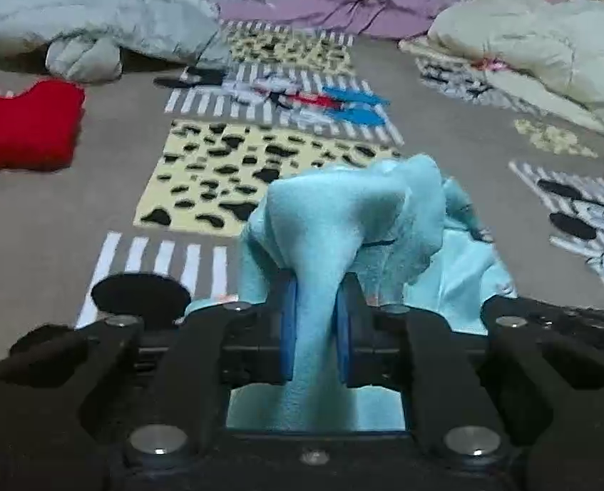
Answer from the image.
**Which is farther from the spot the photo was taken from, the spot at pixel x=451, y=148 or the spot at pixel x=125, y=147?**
The spot at pixel x=451, y=148.

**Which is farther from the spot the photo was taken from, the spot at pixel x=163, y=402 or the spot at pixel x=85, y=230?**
The spot at pixel x=85, y=230.

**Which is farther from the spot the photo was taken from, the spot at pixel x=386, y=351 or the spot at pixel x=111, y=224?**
The spot at pixel x=111, y=224.

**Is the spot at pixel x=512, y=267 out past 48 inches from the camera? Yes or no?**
No.

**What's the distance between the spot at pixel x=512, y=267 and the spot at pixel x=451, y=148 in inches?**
Approximately 11.3 inches.

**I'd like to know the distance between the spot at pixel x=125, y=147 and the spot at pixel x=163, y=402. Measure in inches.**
Approximately 22.2 inches.

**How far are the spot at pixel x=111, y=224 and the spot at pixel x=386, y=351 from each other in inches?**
Approximately 16.0 inches.

